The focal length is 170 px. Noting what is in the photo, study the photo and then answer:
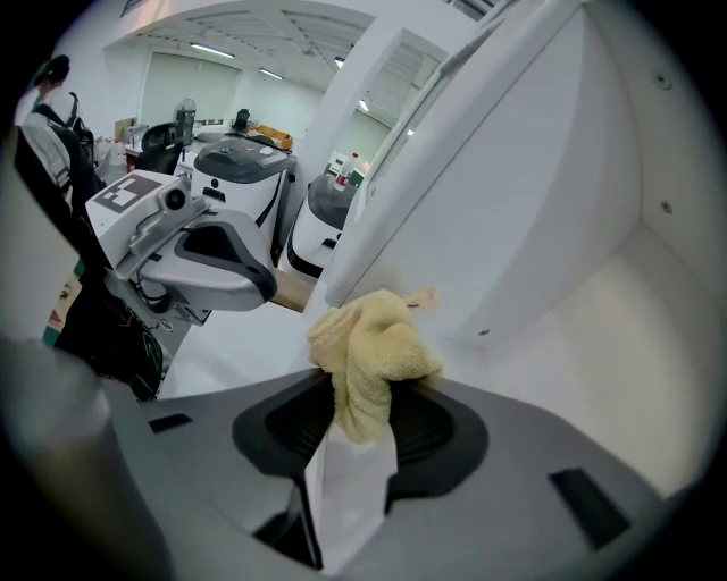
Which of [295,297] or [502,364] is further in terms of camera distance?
[295,297]

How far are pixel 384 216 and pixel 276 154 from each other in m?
1.27

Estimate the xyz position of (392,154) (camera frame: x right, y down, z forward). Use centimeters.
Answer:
(3.9, -19.5, 21.4)

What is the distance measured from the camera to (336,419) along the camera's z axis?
3.50 inches

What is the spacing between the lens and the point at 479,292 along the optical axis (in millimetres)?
139

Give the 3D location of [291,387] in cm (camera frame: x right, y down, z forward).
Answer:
(-3.2, 4.4, 6.5)

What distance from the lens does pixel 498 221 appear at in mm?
92

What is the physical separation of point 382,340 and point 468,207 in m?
0.09

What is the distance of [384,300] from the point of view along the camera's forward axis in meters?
0.10

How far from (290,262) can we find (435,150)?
1.09 meters

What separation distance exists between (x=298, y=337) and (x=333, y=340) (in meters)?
0.60

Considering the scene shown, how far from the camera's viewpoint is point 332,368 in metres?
0.09

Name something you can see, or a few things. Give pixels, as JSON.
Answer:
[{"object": "shelf floor", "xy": [590, 339]}]

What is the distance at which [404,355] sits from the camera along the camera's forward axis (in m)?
0.07

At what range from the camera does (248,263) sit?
92 millimetres

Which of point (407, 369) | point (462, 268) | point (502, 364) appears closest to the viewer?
point (407, 369)

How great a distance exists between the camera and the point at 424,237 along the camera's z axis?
0.11 m

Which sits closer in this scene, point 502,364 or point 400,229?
point 400,229
